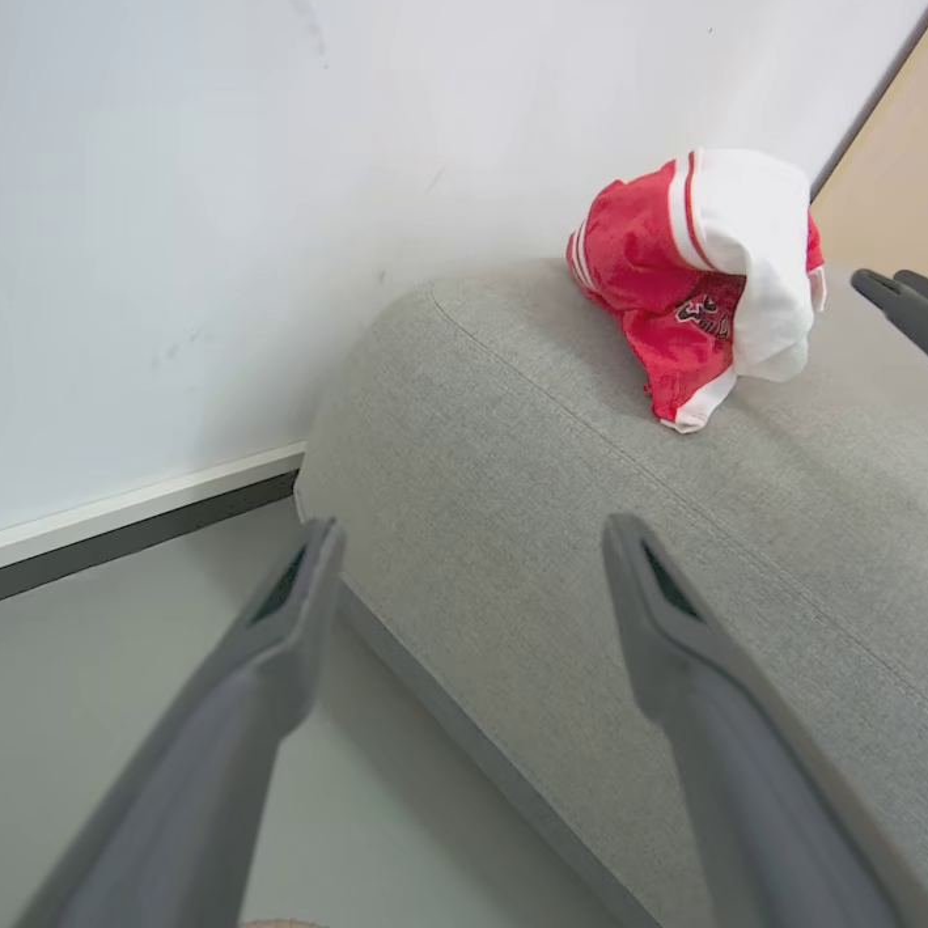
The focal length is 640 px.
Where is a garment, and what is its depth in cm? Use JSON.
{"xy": [691, 245], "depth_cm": 35.4}
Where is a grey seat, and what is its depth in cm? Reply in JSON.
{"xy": [894, 572], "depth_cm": 33.9}
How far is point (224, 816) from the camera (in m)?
0.066
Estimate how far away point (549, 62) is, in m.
0.557
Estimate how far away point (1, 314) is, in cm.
36.5
